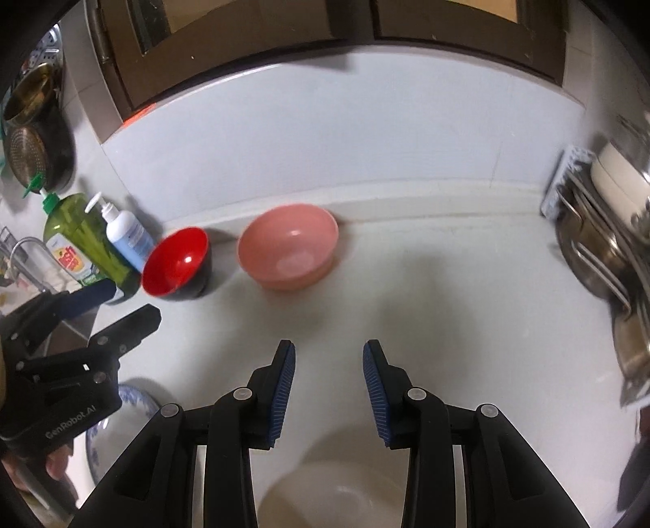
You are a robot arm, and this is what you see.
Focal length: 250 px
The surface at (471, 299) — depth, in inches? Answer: 10.9 in
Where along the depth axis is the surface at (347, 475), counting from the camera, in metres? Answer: 0.187 m
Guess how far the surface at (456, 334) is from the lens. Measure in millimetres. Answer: 255 mm
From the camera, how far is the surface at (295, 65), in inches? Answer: 7.6 in
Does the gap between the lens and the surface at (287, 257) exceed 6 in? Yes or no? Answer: Yes
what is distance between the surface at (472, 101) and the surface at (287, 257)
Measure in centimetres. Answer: 32.9 cm
